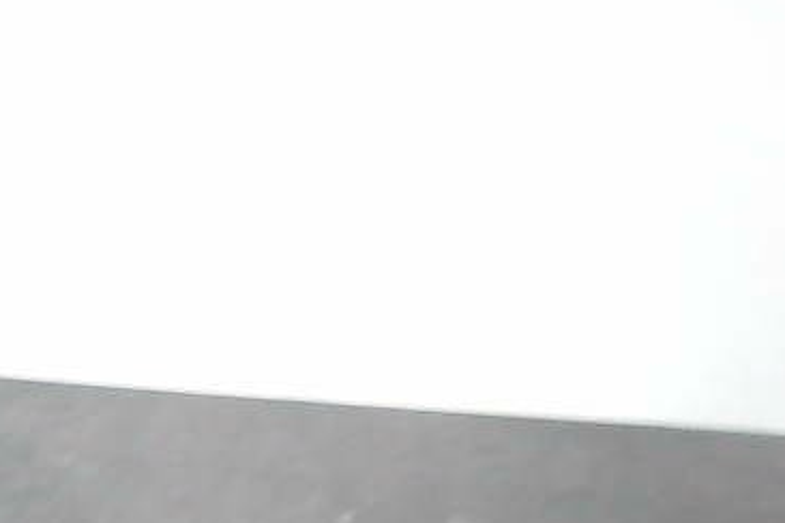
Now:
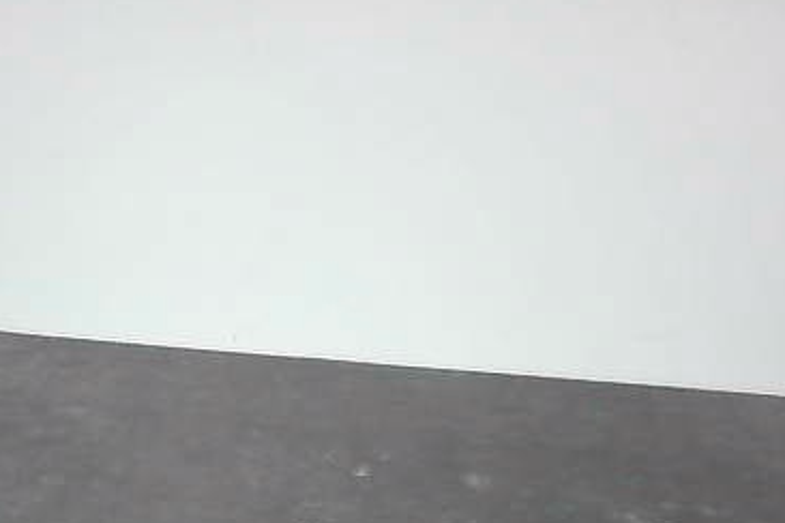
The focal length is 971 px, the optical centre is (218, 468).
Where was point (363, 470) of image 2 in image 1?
[346, 518]
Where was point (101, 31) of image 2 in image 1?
[85, 85]
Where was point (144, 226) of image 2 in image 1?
[130, 273]
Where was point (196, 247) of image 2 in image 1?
[180, 294]
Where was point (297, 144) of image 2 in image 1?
[278, 194]
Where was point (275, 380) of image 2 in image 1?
[260, 424]
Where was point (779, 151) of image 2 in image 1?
[748, 197]
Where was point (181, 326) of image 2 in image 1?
[167, 371]
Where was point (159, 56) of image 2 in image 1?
[143, 110]
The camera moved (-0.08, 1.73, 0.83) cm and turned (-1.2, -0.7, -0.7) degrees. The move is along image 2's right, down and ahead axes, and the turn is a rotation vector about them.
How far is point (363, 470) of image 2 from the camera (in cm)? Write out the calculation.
In image 1: (346, 518)
Lens distortion: small
With the camera's turn undone = (346, 518) rotated by (1.2, 0.7, 0.7) degrees = (357, 499)
Parallax in y = 499 - 470 = 29 px
Pixels from centre = 499 - 468 = 31 px
Depth = (focal length * move down - pixels from centre * move ahead) / parallax = (971 * 1.73 - 31 * 0.83) / 29 = (1679.83 - 25.73) / 29 = 1654.1 / 29 = 57.0 cm
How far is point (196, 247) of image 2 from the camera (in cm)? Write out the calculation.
In image 1: (180, 294)
Lens distortion: small
With the camera's turn undone = (180, 294) rotated by (1.2, 0.7, 0.7) degrees = (194, 273)
Parallax in y = 273 - 247 = 26 px
Pixels from centre = 273 - 468 = -195 px
Depth = (focal length * move down - pixels from centre * move ahead) / parallax = (971 * 1.73 - (-195) * 0.83) / 26 = (1679.83 - (-161.85)) / 26 = 1841.68 / 26 = 70.8 cm
